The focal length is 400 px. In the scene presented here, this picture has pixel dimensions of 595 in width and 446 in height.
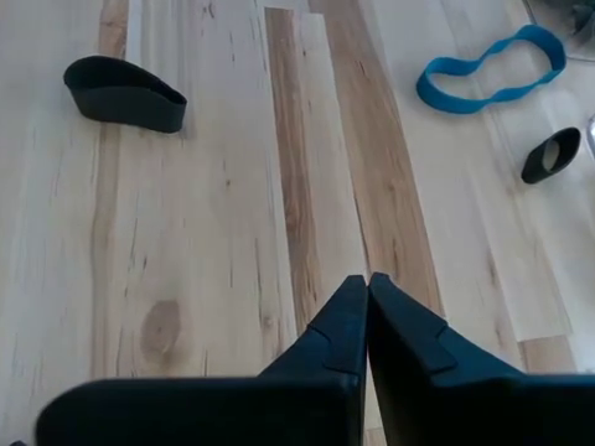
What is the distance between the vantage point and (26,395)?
0.586ft

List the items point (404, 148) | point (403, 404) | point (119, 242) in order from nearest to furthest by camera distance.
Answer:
point (403, 404) → point (119, 242) → point (404, 148)

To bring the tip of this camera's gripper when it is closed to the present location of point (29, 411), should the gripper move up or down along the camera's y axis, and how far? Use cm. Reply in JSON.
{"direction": "down", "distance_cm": 6.1}

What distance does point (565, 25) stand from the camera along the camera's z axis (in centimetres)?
33.8

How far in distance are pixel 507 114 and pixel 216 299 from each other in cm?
25.4

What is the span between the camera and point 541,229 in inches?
10.34

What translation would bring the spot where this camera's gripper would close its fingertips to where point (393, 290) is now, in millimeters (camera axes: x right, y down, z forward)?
(2, -3, -16)

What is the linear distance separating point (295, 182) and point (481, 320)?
0.14 meters

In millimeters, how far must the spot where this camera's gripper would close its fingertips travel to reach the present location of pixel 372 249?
128

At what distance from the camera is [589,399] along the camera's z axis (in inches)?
1.27

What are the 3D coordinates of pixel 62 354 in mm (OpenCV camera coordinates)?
(-104, 59, 187)

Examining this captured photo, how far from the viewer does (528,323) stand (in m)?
0.23

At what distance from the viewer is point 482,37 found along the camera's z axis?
325 mm

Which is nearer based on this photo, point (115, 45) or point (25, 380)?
point (25, 380)

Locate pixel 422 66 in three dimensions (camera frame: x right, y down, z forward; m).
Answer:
(0.095, -0.119, 0.298)

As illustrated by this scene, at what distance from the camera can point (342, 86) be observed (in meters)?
0.28

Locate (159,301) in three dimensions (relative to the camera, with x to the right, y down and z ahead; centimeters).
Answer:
(-6.7, 3.8, 20.2)

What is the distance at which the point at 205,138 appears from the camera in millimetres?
241

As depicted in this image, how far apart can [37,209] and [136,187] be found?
0.151ft

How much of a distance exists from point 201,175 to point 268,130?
0.167 feet

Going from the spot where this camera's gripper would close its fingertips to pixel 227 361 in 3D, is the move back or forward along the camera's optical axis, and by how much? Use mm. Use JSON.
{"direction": "forward", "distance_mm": 90}

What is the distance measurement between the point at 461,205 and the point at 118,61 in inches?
8.64

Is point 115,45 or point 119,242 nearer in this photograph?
point 119,242

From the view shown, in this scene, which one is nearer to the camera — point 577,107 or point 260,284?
point 260,284

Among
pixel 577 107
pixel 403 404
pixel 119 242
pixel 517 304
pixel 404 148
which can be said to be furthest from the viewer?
pixel 577 107

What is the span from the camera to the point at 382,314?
0.266ft

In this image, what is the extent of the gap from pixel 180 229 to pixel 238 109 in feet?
0.28
